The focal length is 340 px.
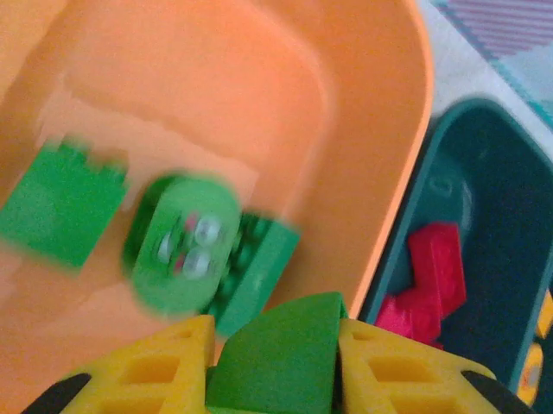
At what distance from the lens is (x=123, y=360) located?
0.069 meters

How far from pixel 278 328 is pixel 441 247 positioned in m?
0.208

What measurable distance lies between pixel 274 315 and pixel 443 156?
0.734ft

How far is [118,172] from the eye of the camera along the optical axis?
131mm

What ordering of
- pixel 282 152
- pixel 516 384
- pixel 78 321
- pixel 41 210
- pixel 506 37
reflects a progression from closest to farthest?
pixel 41 210 → pixel 78 321 → pixel 282 152 → pixel 516 384 → pixel 506 37

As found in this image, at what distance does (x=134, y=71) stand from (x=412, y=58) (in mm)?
132

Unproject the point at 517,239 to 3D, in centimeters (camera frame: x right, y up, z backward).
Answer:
(19.2, -2.4, -26.2)

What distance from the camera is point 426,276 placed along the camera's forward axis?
251 millimetres

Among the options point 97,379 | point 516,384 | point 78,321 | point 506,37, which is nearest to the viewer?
point 97,379

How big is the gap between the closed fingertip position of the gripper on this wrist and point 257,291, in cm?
7.2

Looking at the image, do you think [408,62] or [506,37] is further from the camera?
[506,37]

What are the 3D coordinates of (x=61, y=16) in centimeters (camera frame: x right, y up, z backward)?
(-8.1, 7.4, -13.0)

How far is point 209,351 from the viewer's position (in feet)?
0.274

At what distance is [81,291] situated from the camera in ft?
0.511

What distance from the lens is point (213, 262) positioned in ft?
0.490

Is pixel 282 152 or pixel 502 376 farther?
pixel 502 376

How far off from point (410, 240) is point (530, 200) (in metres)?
0.095

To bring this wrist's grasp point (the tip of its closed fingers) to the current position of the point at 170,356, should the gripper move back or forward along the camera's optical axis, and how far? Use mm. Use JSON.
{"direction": "back", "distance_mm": 24}

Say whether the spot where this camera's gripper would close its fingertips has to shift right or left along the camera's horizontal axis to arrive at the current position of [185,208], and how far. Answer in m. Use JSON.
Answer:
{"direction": "left", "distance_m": 0.036}

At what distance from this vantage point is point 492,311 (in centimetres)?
25.9

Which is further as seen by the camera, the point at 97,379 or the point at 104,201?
the point at 104,201

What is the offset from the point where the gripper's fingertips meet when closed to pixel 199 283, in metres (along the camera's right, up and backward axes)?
(-0.032, 0.003, -0.054)

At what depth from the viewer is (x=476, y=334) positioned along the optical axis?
0.261 m

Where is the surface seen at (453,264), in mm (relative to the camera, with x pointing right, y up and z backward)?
(137, -43, -254)

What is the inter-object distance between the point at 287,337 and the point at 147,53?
14.2cm

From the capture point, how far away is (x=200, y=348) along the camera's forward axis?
2.91 inches

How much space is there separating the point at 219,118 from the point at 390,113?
3.53 inches
